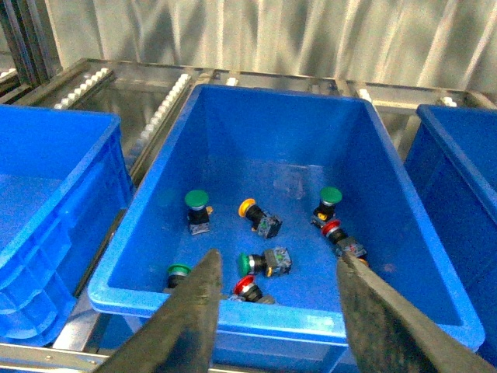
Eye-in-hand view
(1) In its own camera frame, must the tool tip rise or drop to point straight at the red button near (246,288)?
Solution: down
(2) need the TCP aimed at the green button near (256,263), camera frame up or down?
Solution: down
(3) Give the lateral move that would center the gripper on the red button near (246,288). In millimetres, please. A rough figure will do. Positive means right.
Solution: -11
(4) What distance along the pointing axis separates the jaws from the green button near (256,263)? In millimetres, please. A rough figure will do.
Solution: 272
